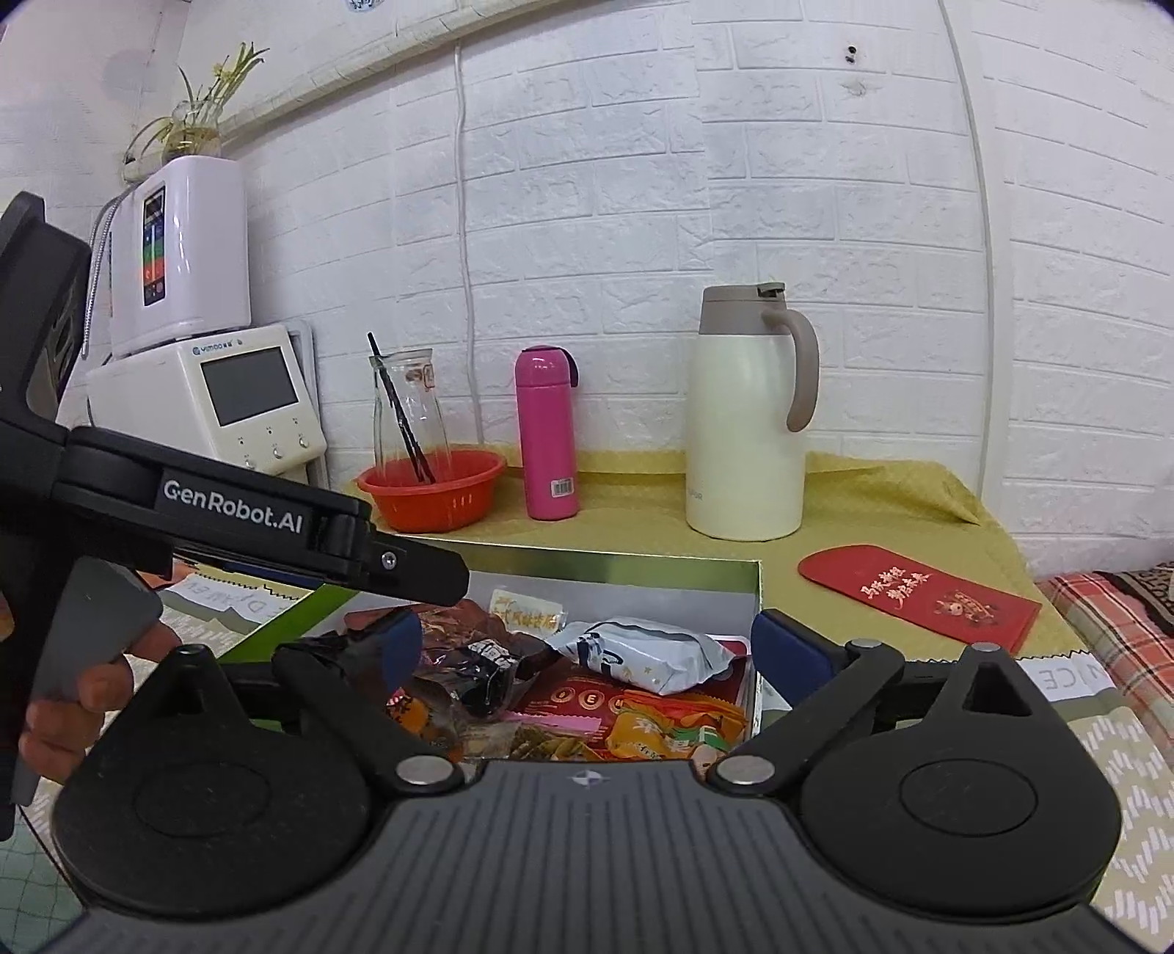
If the red envelope is handed over to where the pink bottle at x=544, y=372 sits, which way does it travel in the image, right or left?
A: right
B: left
=> B
After a quarter turn clockwise, is the cream thermos jug below or above the pink bottle at x=544, y=372?
A: below
B: above
=> A
Using a depth slice that isolates whichever of the pink bottle at x=544, y=372 and the red envelope is nearer, would the slice contain the red envelope?
A: no
B: yes
=> B
Treating the image as a 2D array with row 0 at the bottom, is the red envelope in a lower-numbered row than the cream thermos jug?
A: yes
B: no
=> A
If this photo were flipped upside down, would the red envelope appear above the pink bottle at x=544, y=372?
A: yes
B: no
=> A
Someone says the red envelope is nearer to the camera than the pink bottle at x=544, y=372. Are they right?
A: no
B: yes
=> B
